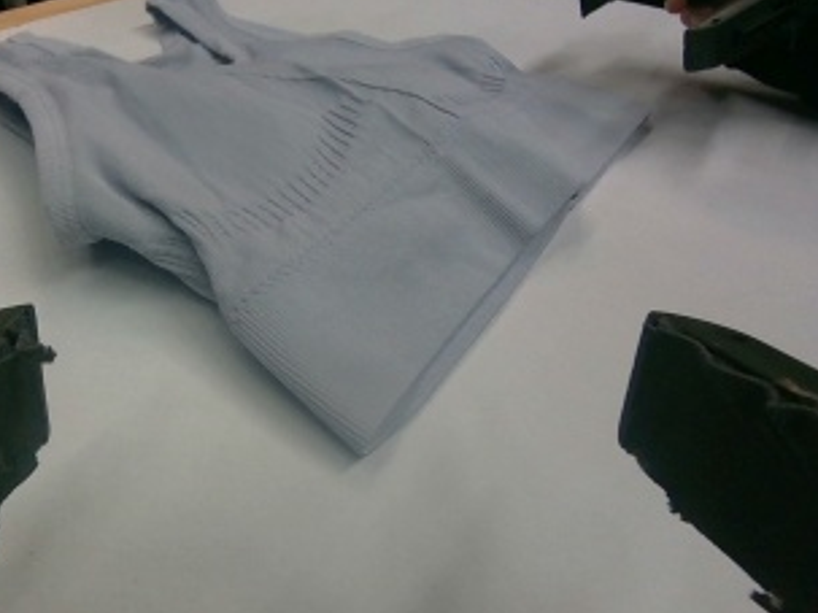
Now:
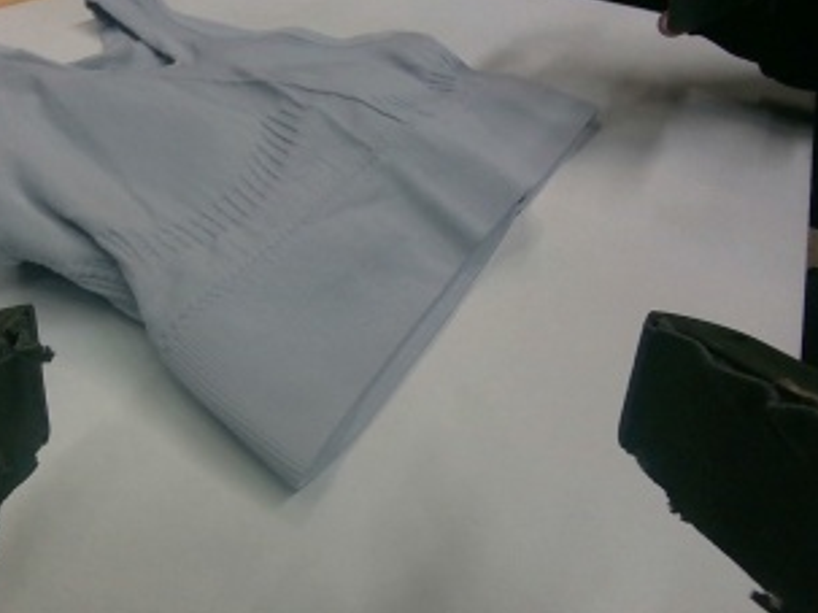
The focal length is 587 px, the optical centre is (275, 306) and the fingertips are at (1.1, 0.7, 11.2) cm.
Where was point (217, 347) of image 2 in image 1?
[286, 320]
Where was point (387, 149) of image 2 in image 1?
[444, 143]
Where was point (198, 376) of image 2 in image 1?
[268, 347]
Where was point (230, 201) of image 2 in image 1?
[294, 188]
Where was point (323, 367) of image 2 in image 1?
[385, 344]
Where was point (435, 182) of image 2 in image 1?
[491, 175]
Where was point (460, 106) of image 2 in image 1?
[511, 106]
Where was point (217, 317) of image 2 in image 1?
[285, 293]
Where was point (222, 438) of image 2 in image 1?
[289, 408]
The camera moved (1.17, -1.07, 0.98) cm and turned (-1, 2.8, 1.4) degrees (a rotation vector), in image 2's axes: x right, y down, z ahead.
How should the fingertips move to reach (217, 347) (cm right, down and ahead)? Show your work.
In image 1: (286, 320)
Lens distortion: small
Without the rotation = (286, 320) rotated by (1, -2.8, -1.4) degrees = (258, 310)
Disparity in x = 258 − 217 = 41 px
Pixels from centre = 258 − 275 = -17 px
Depth = (focal length × move right − pixels from centre × move ahead) ÷ disparity = (587 × 1.17 − (-17) × 0.98) ÷ 41 = (686.79 − (-16.66)) ÷ 41 = 703.45 ÷ 41 = 17.2 cm
Right of the camera = (x − centre x) × depth ÷ focal length = (217 − 275) × 17.2 ÷ 587 = -1.7 cm
Down from the camera = (y − centre y) × depth ÷ focal length = (347 − 306) × 17.2 ÷ 587 = 1.2 cm
From the fingertips = (right, down, depth) − fingertips = (-1.7, 1.2, 17.2) − (1.1, 0.7, 11.2) = (-2.8, 0.5, 6.0) cm
Would closing now pinch that exact spot? no
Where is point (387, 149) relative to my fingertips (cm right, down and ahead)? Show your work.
In image 1: (444, 143)
Lens distortion: small
Without the rotation = (444, 143) rotated by (1, -2.8, -1.4) degrees = (410, 130)
Disparity in x = 410 − 387 = 23 px
Pixels from centre = 410 − 275 = 135 px
Depth = (focal length × move right − pixels from centre × move ahead) ÷ disparity = (587 × 1.17 − 135 × 0.98) ÷ 23 = (686.79 − 132.3) ÷ 23 = 554.49 ÷ 23 = 24.1 cm
Right of the camera = (x − centre x) × depth ÷ focal length = (387 − 275) × 24.1 ÷ 587 = 4.6 cm
Down from the camera = (y − centre y) × depth ÷ focal length = (149 − 306) × 24.1 ÷ 587 = -6.4 cm
From the fingertips = (right, down, depth) − fingertips = (4.6, -6.4, 24.1) − (1.1, 0.7, 11.2) = (3.5, -7.1, 12.9) cm
Would closing now pinch that exact spot? no
